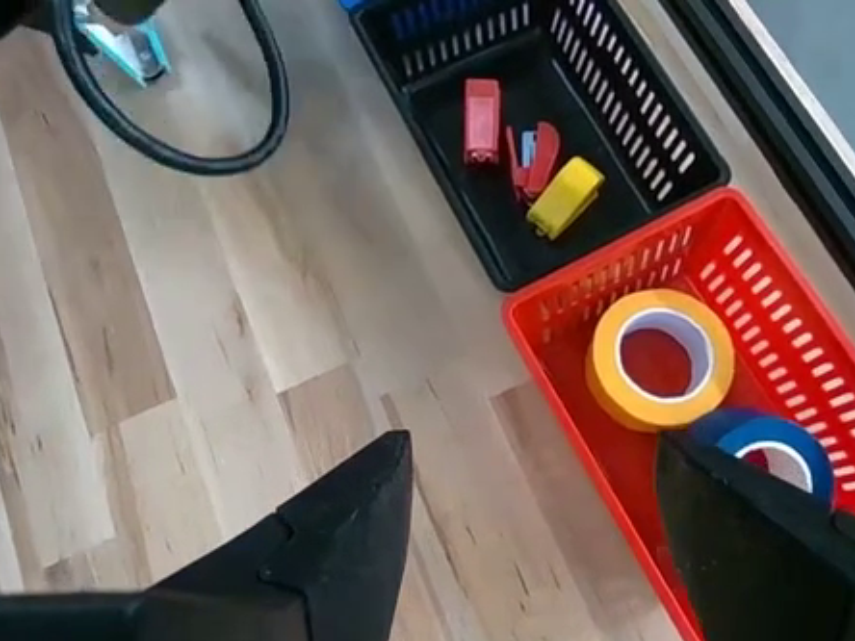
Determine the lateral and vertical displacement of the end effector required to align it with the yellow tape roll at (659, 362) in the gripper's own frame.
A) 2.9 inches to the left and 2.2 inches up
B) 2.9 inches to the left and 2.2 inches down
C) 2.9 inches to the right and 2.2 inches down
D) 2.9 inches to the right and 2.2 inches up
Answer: C)
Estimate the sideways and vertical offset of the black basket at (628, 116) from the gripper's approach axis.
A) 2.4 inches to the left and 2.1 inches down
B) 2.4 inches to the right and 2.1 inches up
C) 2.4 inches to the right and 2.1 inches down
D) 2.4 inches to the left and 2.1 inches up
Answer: B)
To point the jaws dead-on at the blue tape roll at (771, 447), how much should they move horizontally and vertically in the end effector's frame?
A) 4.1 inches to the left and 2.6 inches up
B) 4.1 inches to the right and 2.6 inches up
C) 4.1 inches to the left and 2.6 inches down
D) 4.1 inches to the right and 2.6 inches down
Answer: D)
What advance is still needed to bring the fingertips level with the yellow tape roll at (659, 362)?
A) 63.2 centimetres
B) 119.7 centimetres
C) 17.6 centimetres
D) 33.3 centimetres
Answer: C)
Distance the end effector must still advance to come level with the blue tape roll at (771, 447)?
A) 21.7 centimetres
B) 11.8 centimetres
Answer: B)
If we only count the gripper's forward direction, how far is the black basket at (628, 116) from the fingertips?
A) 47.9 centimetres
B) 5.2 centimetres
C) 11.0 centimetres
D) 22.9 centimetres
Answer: D)
